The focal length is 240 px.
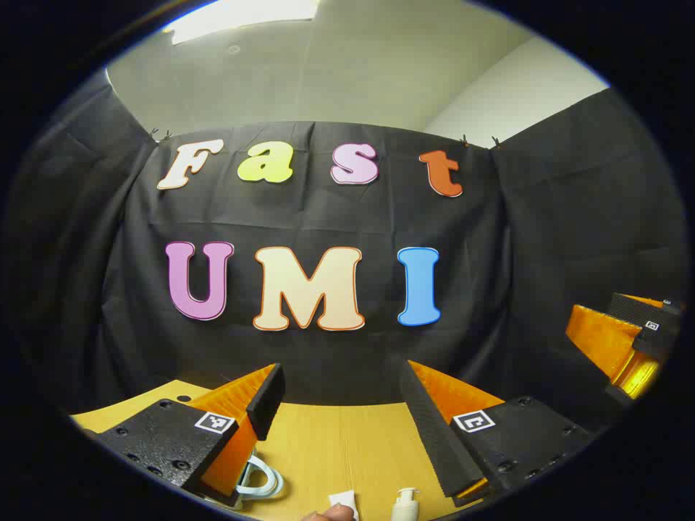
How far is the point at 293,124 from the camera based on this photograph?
0.845 m

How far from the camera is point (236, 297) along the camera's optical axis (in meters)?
0.672

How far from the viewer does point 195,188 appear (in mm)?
716

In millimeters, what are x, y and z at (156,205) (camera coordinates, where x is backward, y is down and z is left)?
(-681, -260, 780)

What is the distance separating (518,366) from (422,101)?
2.393 m

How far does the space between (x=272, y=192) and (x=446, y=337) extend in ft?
2.804

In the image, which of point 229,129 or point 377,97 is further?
point 377,97

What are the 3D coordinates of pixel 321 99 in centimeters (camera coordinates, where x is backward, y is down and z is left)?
(-153.5, -158.3, 21.5)

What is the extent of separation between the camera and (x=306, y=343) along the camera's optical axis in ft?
2.214

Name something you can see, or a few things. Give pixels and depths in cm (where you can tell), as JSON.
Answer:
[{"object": "cloth", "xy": [532, 239], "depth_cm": 81.5}, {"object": "tube", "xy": [347, 495]}, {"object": "bright white light panel", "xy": [242, 19]}, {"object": "looped handle", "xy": [260, 479]}, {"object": "pump bottle", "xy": [405, 505]}, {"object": "ceiling", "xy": [330, 72]}]

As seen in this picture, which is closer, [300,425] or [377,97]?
[300,425]

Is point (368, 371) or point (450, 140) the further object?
point (450, 140)

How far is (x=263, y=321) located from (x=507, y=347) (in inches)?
36.53

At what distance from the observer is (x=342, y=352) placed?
68.3 centimetres

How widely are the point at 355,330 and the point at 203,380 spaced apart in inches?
24.77

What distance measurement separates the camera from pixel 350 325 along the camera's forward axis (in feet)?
2.267

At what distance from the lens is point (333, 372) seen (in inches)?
26.48

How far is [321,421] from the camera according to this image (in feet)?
1.664
